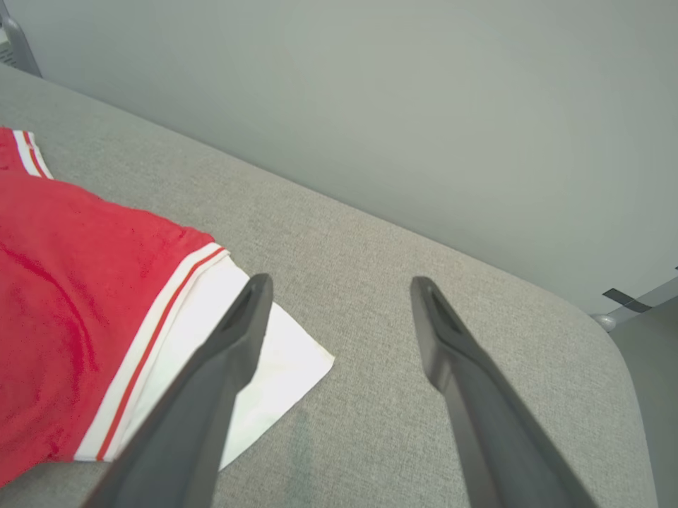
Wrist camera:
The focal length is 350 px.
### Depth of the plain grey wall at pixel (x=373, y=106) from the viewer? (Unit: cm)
44.3 cm

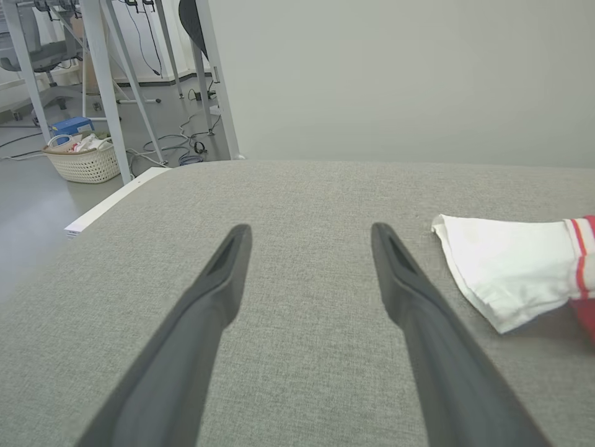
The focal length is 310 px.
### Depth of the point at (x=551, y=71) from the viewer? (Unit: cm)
48.2 cm

